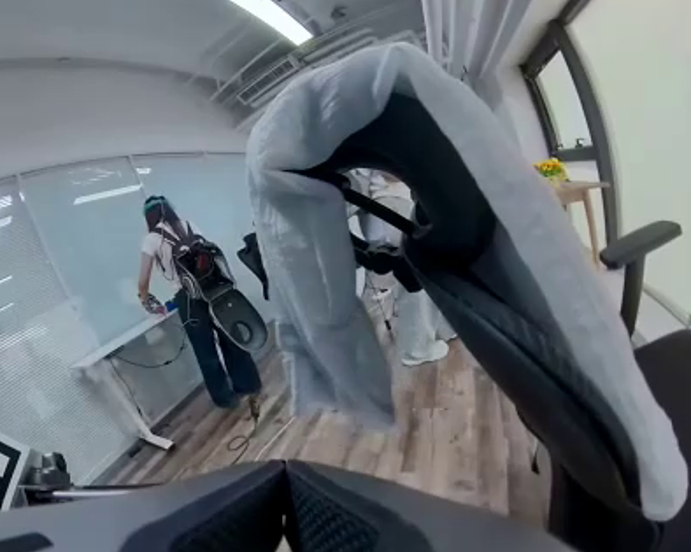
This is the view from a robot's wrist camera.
| lens-to-point (178, 158) distance (feet) | 8.6 |
| nearer to lens (point (83, 200) / point (218, 186)) | point (83, 200) |
| point-to-point distance point (179, 195)–point (83, 200) (feet) | 3.5 |
| point (135, 170) vs point (200, 200) farther | point (200, 200) |
| point (179, 195) observed depth (feet) | 8.4 |
| distance from camera to point (137, 419) (feet) | 4.2 |
| real distance point (178, 158) to point (200, 200) (feet) | 1.9 |
